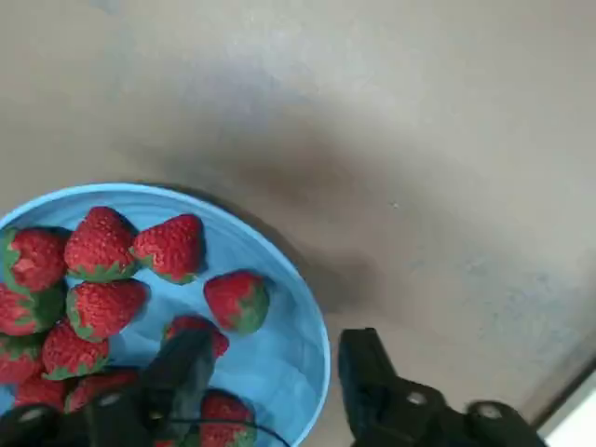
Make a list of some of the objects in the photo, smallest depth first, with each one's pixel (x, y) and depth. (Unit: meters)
- red strawberry: [33, 258]; 0.163 m
- red strawberry: [97, 250]; 0.166 m
- red strawberry: [171, 249]; 0.166 m
- red strawberry: [97, 312]; 0.173 m
- red strawberry: [28, 313]; 0.177 m
- red strawberry: [239, 301]; 0.177 m
- red strawberry: [65, 355]; 0.183 m
- red strawberry: [221, 343]; 0.187 m
- red strawberry: [36, 389]; 0.196 m
- red strawberry: [90, 386]; 0.198 m
- red strawberry: [215, 404]; 0.213 m
- blue plate: [282, 368]; 0.214 m

